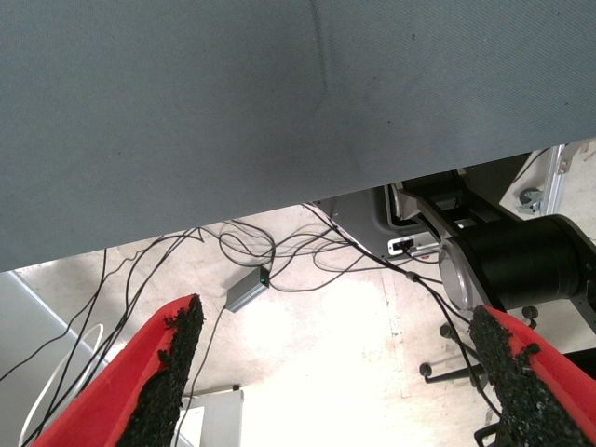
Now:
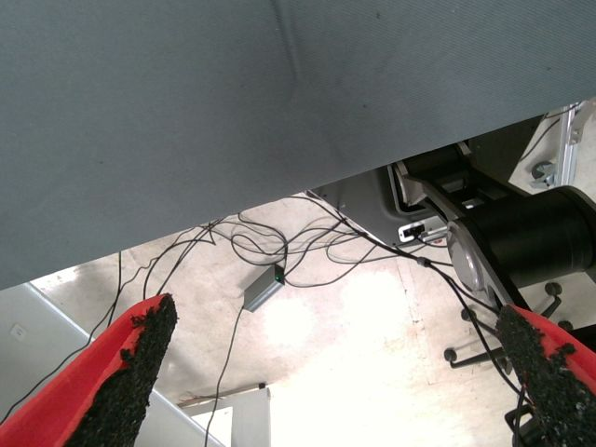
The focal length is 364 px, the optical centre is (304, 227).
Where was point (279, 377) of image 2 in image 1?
[254, 380]
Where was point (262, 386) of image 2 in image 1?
[236, 387]
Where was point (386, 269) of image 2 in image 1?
[370, 280]
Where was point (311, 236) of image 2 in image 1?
[300, 241]
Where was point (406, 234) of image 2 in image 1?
[395, 247]
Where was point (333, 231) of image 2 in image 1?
[322, 238]
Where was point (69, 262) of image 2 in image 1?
[71, 250]
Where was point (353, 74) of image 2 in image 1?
[382, 91]
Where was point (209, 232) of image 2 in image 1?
[198, 229]
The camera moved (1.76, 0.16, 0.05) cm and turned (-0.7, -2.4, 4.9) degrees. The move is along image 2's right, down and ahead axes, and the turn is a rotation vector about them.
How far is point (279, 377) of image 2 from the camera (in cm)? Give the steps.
Same point in image 1: (254, 380)
Lens distortion: small
With the camera's turn undone = (254, 380) rotated by (0.7, 2.4, -4.9) degrees = (283, 377)
Shift in x = 283 - 279 = 4 px, too small to triangulate
Depth by eye ≈ 193.2 cm
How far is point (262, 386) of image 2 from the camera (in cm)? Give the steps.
Same point in image 1: (236, 387)
Lens distortion: small
With the camera's turn undone = (236, 387) rotated by (0.7, 2.4, -4.9) degrees = (265, 385)
Shift in x = 265 - 262 = 3 px, too small to triangulate
Depth by eye ≈ 196.8 cm
